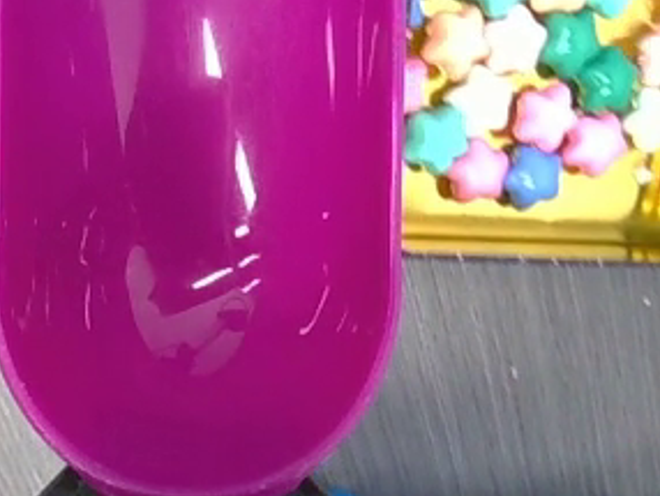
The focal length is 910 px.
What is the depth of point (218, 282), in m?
0.131
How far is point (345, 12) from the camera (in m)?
0.125
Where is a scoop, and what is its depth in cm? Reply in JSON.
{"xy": [195, 81], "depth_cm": 12.7}
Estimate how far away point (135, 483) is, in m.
0.117
